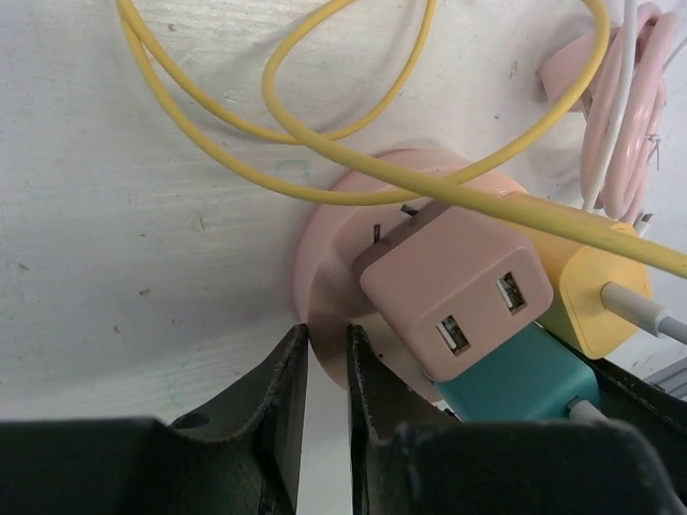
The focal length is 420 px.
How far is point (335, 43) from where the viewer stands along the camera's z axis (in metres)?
0.128

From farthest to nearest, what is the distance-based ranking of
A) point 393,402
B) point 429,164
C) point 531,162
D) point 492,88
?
1. point 531,162
2. point 492,88
3. point 429,164
4. point 393,402

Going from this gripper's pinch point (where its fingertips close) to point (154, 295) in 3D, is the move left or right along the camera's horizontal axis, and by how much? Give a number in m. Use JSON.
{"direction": "left", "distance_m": 0.055}

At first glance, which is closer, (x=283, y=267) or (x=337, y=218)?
(x=337, y=218)

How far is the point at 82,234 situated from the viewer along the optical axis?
0.116 m

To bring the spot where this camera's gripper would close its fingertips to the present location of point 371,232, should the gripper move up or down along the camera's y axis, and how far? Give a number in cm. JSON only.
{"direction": "up", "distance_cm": 3.3}

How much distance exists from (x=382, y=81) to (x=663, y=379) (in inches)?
17.65

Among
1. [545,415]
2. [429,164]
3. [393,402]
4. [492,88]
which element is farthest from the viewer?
[492,88]

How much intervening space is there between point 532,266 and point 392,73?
0.082m

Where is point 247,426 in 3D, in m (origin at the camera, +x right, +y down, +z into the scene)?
(-0.016, 0.026, 0.065)

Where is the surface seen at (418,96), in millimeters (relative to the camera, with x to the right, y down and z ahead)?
(24, -59, 149)

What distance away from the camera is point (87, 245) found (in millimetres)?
118

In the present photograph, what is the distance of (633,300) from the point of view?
4.36 inches

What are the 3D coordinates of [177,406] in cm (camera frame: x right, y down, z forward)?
(-6.4, 5.4, 15.5)

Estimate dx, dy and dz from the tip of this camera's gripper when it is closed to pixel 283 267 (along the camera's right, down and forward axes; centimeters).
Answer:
(-1.6, -2.2, 0.4)

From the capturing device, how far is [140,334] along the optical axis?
5.37 inches

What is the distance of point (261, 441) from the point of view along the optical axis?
6.1 centimetres

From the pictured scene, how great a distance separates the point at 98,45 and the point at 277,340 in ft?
0.361

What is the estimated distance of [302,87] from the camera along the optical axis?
12.8cm

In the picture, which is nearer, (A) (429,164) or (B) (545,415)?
(B) (545,415)

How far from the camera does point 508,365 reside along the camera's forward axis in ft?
0.410

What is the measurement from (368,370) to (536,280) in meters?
0.047

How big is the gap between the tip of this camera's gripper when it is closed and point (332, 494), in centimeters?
12.9

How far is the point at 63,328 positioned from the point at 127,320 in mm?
17

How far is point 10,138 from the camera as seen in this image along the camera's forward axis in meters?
0.100

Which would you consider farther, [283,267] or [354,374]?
[283,267]

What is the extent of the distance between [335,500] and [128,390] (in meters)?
0.142
